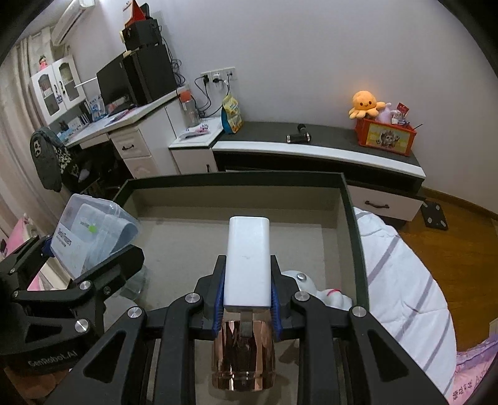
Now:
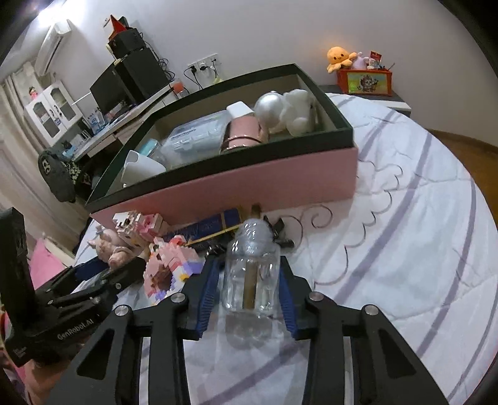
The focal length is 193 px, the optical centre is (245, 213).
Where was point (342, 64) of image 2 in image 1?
[367, 113]
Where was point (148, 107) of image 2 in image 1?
[148, 113]
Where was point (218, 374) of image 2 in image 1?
out of view
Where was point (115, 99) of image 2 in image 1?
[120, 90]
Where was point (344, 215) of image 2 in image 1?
out of view
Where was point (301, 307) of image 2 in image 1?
on the gripper
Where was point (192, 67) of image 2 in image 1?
[205, 76]
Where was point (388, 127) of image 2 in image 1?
[414, 322]
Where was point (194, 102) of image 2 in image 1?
[184, 186]
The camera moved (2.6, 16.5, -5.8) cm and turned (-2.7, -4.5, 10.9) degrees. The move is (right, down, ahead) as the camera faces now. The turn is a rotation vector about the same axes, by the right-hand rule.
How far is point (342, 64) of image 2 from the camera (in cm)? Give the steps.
Match in image 1: (367, 113)
Lens distortion: too large to triangulate
Estimated depth ≈ 69.9 cm
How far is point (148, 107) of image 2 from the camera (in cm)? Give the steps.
Match in image 1: (148, 113)
Lens distortion: too large to triangulate
Estimated depth ≈ 94.1 cm
